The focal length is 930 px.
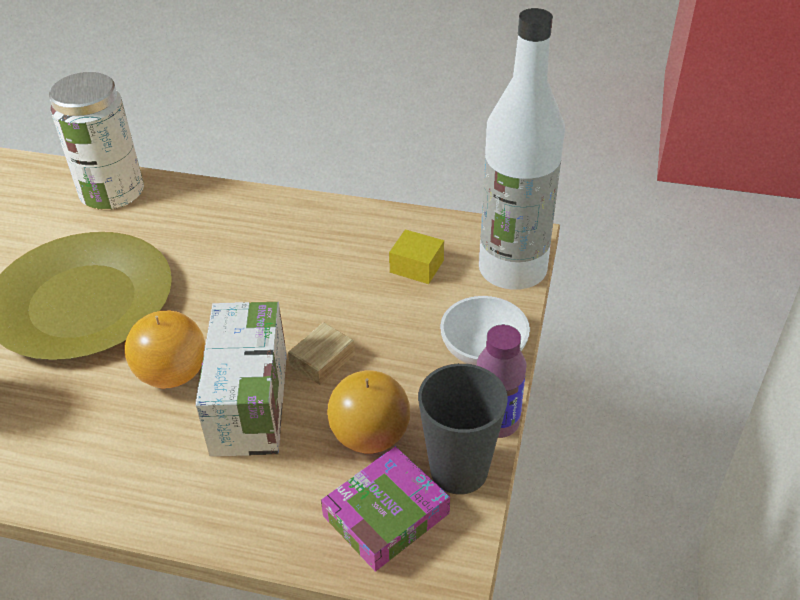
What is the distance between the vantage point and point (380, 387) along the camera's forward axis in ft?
2.71

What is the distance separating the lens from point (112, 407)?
2.962 ft

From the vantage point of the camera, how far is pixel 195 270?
104.2 centimetres

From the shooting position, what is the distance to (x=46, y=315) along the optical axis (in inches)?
38.95

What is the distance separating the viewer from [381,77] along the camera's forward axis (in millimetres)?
2496

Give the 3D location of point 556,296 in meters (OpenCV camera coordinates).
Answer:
(0.317, -0.007, 1.885)

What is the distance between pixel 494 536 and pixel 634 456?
2.859 feet

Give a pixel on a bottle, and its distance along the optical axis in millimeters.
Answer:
(522, 165), 895 millimeters

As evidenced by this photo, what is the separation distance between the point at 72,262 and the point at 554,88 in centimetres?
167.7

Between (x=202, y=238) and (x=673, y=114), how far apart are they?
1.29 metres

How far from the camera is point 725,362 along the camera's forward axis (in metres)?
1.75

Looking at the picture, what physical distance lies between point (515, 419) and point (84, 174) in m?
0.58

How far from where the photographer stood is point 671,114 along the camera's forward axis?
2.02 meters

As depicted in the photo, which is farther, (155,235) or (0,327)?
(155,235)

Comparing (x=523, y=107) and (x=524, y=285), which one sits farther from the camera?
(x=524, y=285)

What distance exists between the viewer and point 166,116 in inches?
93.68

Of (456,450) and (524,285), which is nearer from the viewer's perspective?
(456,450)

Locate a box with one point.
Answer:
(385, 507)

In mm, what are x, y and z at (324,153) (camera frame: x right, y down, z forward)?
(-183, -355, 2252)
